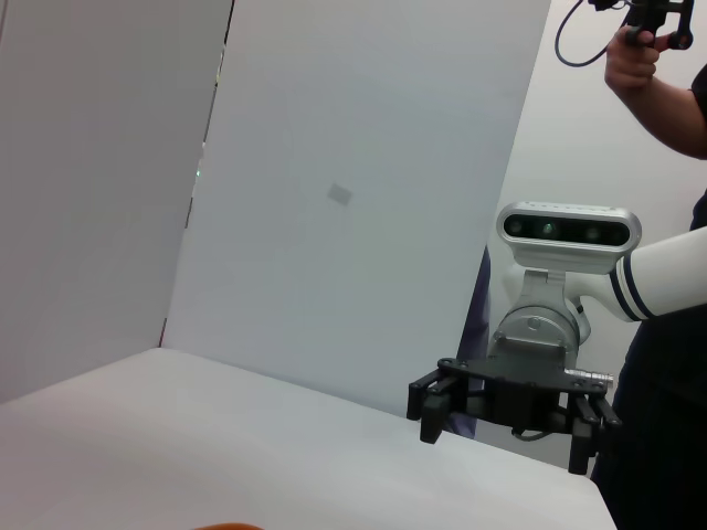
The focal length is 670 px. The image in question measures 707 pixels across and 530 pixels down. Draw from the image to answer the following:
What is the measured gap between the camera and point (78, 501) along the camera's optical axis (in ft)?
1.719

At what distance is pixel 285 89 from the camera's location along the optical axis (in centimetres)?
93.5

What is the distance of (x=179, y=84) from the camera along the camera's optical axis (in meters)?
0.849

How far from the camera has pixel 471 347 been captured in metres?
1.417

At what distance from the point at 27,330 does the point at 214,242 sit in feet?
1.106

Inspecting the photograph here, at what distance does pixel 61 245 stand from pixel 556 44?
130.8 centimetres

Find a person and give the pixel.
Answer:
[664,88]

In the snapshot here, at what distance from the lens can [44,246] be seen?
2.168 ft

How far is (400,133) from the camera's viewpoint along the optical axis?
2.989ft

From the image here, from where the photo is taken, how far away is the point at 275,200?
0.944m

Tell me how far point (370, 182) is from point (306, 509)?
1.533 ft

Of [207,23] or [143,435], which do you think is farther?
[207,23]

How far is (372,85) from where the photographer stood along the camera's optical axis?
2.999 ft

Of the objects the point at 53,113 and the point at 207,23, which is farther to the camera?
the point at 207,23

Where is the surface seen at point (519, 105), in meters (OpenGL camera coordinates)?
(0.228, 0.214, -0.888)

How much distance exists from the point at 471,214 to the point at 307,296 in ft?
0.825

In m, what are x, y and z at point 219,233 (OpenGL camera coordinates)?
(-0.181, 0.049, -0.960)

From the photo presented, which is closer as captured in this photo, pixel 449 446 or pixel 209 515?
pixel 209 515
